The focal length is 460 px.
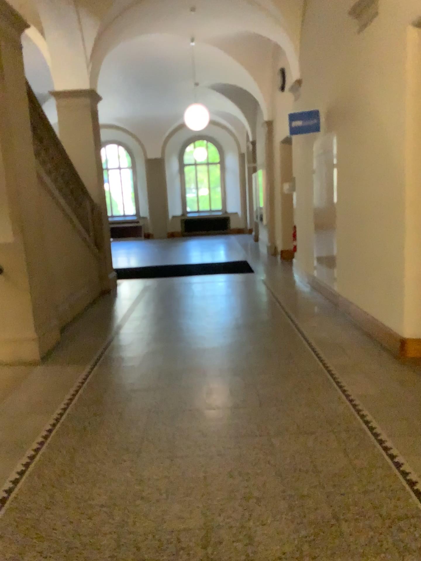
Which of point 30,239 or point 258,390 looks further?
point 30,239

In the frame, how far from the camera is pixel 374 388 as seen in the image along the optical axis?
135 inches

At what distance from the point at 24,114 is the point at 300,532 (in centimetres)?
415

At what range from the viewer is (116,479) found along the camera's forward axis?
2.48m

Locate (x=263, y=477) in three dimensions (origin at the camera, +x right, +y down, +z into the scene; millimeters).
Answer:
(284, 1079, 2438)

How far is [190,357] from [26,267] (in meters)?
1.78

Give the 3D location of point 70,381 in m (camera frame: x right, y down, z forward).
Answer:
(-1.18, 0.91, 3.90)

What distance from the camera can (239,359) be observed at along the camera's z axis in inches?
165

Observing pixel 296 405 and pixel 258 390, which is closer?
pixel 296 405

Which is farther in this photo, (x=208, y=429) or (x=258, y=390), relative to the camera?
(x=258, y=390)

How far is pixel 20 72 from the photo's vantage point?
172 inches

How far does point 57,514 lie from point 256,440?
46.7 inches

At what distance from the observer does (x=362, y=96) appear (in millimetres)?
4543

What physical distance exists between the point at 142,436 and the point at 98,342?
7.26ft

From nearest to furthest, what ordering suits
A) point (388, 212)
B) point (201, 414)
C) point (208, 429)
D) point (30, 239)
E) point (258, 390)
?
point (208, 429)
point (201, 414)
point (258, 390)
point (388, 212)
point (30, 239)

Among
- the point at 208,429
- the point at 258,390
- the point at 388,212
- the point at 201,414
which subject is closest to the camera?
the point at 208,429

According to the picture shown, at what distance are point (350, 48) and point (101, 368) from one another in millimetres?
4148

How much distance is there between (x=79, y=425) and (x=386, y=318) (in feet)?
9.16

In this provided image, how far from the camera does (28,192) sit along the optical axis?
173 inches

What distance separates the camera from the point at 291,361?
160 inches

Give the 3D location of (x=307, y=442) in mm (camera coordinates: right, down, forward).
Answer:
(583, 1008, 2752)

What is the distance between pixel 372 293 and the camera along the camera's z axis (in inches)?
175

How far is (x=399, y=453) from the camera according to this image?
2598mm
